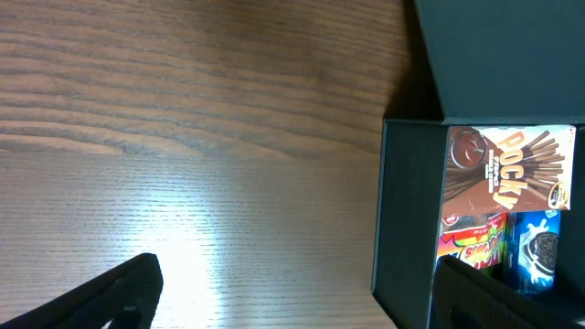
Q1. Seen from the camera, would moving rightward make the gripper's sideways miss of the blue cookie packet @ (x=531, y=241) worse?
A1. No

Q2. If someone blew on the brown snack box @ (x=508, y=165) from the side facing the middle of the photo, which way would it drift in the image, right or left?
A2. Right

